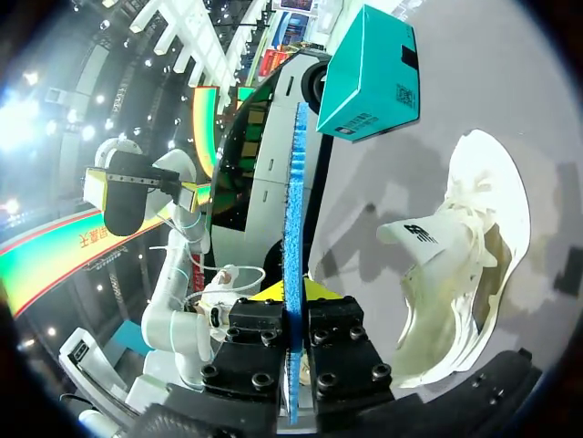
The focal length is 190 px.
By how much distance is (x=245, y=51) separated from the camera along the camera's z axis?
4736 millimetres

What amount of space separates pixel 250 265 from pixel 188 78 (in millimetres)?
5815

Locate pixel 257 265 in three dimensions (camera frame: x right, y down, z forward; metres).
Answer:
(-0.576, 0.823, 2.777)

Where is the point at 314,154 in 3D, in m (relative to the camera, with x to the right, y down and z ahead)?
(0.255, -0.747, 2.540)

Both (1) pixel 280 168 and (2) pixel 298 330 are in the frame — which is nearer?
(2) pixel 298 330

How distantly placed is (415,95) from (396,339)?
46.8 centimetres

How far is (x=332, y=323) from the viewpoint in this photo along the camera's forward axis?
2.78 inches

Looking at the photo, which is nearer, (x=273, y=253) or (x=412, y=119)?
(x=412, y=119)

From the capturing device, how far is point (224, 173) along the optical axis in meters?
2.545

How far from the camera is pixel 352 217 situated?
0.572 metres

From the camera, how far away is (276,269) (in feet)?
8.909

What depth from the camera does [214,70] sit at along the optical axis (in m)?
4.742

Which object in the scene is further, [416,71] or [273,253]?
[273,253]

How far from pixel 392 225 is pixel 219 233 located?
9.340 ft

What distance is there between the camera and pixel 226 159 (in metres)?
2.502

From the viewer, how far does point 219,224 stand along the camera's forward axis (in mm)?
2676

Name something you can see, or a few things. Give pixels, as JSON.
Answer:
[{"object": "shoe", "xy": [460, 274]}, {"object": "insole", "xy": [292, 210]}]

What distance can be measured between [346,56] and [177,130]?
5707 mm
